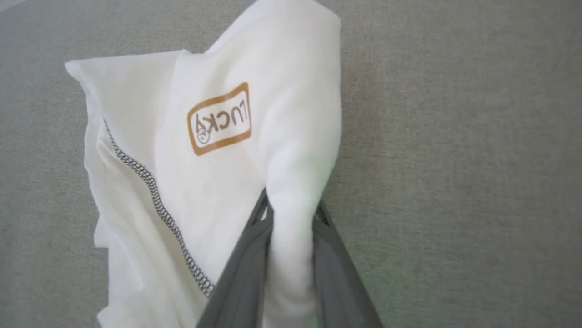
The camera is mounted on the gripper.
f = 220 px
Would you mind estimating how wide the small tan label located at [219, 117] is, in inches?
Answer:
0.9
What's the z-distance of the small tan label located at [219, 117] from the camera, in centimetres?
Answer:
9.7
